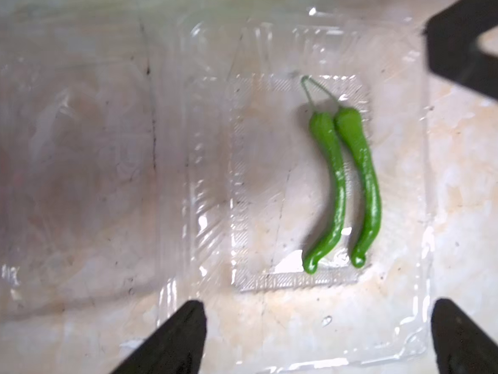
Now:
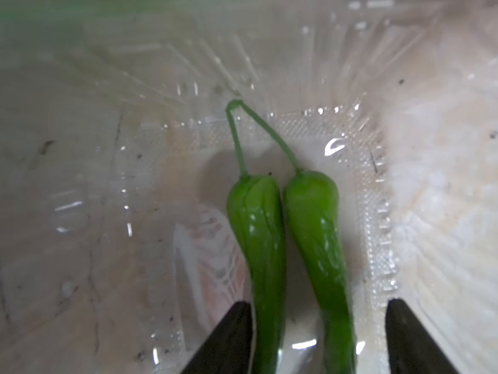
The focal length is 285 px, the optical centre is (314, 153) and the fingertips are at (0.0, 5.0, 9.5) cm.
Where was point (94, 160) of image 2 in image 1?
[214, 89]
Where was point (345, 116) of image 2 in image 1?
[348, 82]
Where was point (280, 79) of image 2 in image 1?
[317, 58]
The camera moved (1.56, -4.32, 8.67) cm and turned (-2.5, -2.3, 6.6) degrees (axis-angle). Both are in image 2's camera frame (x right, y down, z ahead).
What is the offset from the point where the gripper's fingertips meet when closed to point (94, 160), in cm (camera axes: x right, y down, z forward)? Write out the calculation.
Match in image 1: (214, 89)
Lens distortion: small
Corrected for the turn = (214, 89) rotated by (2.5, 2.3, -6.6) degrees = (218, 88)
Parallax in x = 218 - 94 = 124 px
Pixels from centre = 218 - 314 = -96 px
Depth = (focal length × move right - pixels from centre × move ahead) / parallax = (285 × 1.56 - (-96) × 8.67) / 124 = (444.6 - (-832.32)) / 124 = 1276.92 / 124 = 10.3 cm
Right of the camera = (x - centre x) × depth / focal length = (94 - 314) × 10.3 / 285 = -8.0 cm
Down from the camera = (y - centre y) × depth / focal length = (160 - 153) × 10.3 / 285 = 0.3 cm
From the fingertips = (right, down, depth) - fingertips = (-8.0, 0.3, 10.3) - (0.0, 5.0, 9.5) = (-8.0, -4.7, 0.8) cm
Between the fingers? no
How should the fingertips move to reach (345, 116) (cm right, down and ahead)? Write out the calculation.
Match in image 1: (348, 82)
Lens distortion: small, but non-square pixels can throw off triangulation
Depth ≈ 11.2 cm
Right of the camera = (x - centre x) × depth / focal length = (345 - 314) × 11.2 / 285 = 1.2 cm
Down from the camera = (y - centre y) × depth / focal length = (116 - 153) × 11.2 / 285 = -1.5 cm
From the fingertips = (right, down, depth) - fingertips = (1.2, -1.5, 11.2) - (0.0, 5.0, 9.5) = (1.2, -6.5, 1.7) cm
Between the fingers? no
